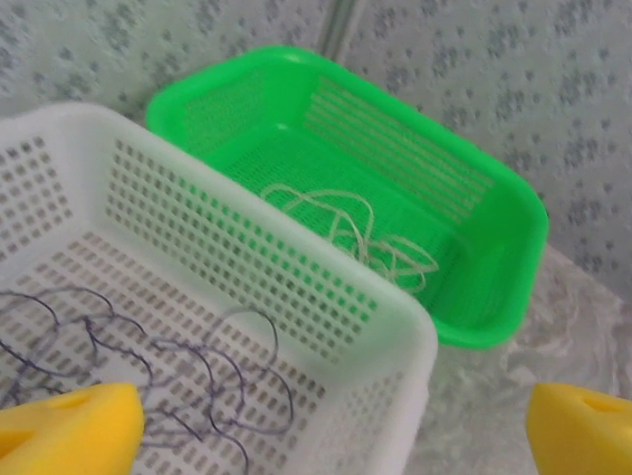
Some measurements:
If I'm looking through this camera, how far away is the white basket at (299, 256)? Round it. Reply in plain English.
The white basket at (299, 256) appears at a camera distance of 34 cm.
If I'm looking through this camera, how far away is pixel (447, 170)? Round it. Reply in plain English.
Pixel (447, 170) appears at a camera distance of 51 cm.
If I'm looking through this camera, how far away is pixel (629, 153)? Round it. Reply in plain English.
Pixel (629, 153) appears at a camera distance of 55 cm.
If I'm looking through this camera, how far away is pixel (170, 237)? Round it. Reply in plain English.
Pixel (170, 237) appears at a camera distance of 38 cm.
If I'm looking through this camera, how far away is pixel (132, 309)? Round it. Reply in plain English.
Pixel (132, 309) appears at a camera distance of 36 cm.
If I'm looking through this camera, how far away is pixel (400, 329)? Round it. Reply in plain English.
Pixel (400, 329) appears at a camera distance of 32 cm.
